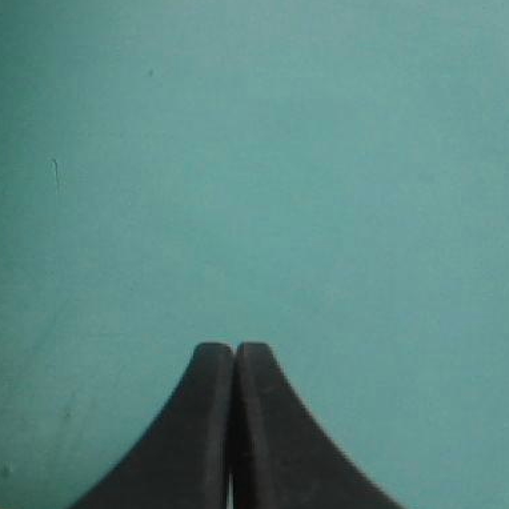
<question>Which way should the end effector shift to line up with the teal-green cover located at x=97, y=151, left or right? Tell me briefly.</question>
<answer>Easy: left.</answer>
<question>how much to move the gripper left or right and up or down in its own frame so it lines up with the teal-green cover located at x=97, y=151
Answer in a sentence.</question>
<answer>It's 81 mm to the left and 33 mm down.</answer>
